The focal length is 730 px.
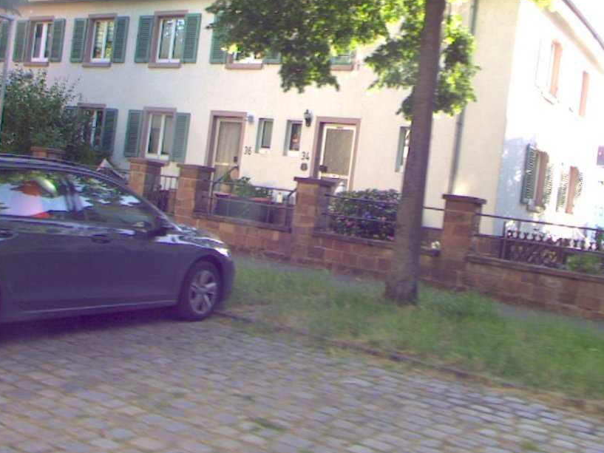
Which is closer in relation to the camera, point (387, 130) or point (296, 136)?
point (387, 130)

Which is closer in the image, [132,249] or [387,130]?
[132,249]

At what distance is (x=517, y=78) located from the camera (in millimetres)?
15851

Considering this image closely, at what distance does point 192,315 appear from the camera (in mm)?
7464

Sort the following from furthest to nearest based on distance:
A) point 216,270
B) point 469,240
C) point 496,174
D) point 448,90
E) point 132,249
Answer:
1. point 496,174
2. point 469,240
3. point 448,90
4. point 216,270
5. point 132,249

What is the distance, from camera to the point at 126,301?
6.68 metres

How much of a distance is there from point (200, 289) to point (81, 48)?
58.5 ft

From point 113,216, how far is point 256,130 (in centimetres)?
1279

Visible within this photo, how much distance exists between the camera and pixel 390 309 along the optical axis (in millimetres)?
8212

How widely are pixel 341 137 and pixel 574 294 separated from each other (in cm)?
839

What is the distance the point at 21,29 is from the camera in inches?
982

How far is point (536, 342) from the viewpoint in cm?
753

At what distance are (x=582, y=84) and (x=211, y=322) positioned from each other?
56.6 feet

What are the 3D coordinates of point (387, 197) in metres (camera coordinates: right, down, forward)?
(1.88, -0.61, 16.01)

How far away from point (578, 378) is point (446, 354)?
3.91 feet

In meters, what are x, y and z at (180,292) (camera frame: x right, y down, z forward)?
(-1.20, 0.63, 7.31)

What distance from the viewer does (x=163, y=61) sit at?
21254mm

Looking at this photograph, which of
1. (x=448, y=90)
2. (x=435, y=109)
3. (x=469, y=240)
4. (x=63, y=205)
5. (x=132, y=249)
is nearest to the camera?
(x=63, y=205)

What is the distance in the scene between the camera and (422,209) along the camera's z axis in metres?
8.82

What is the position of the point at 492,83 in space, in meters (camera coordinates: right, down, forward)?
(4.19, -3.03, 15.81)

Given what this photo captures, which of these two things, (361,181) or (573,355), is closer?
(573,355)

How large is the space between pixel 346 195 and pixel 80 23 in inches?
470

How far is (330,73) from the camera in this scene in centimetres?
916
